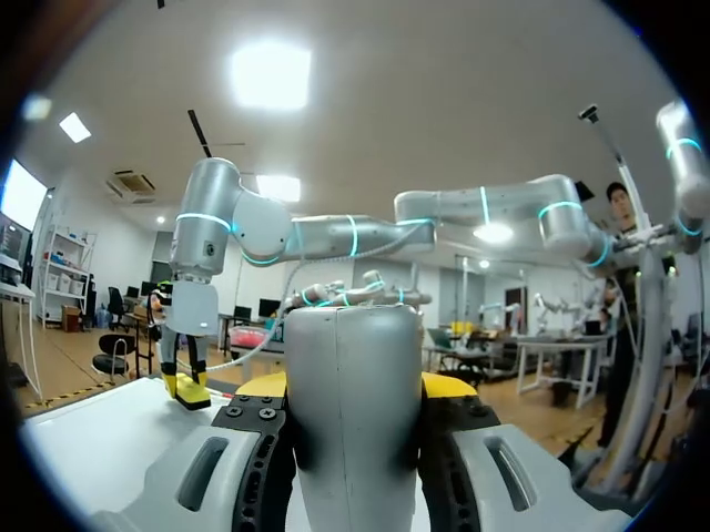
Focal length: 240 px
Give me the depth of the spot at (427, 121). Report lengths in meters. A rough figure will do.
1.7 m
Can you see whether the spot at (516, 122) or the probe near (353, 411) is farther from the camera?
the spot at (516, 122)
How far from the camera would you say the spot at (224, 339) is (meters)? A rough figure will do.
4.0 m
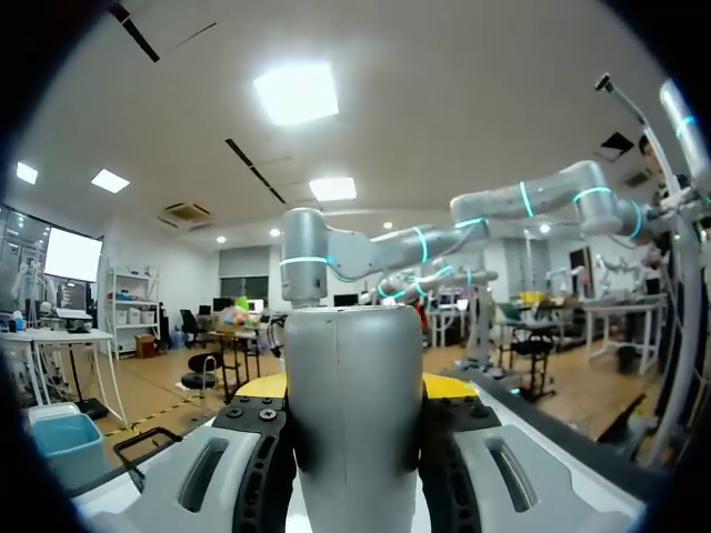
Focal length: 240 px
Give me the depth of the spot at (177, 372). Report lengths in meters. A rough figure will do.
2.3 m
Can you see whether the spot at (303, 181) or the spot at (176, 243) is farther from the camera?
the spot at (176, 243)
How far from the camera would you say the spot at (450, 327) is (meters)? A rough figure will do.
4.6 m
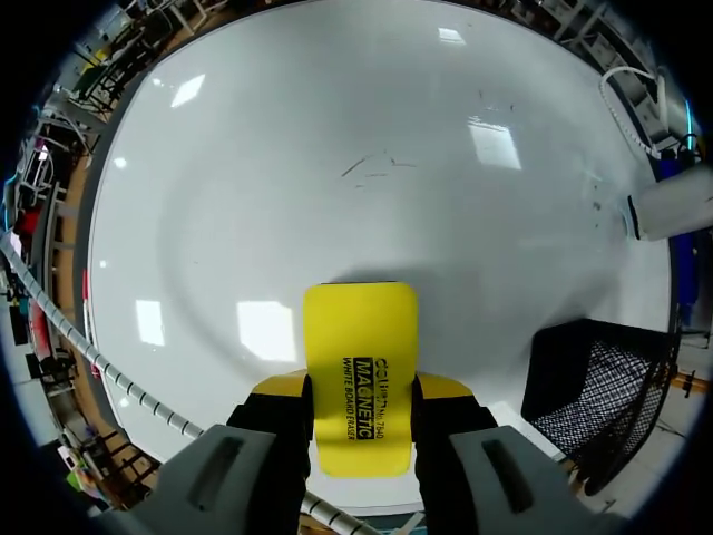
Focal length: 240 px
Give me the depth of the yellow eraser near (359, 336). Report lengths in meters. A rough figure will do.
0.1 m
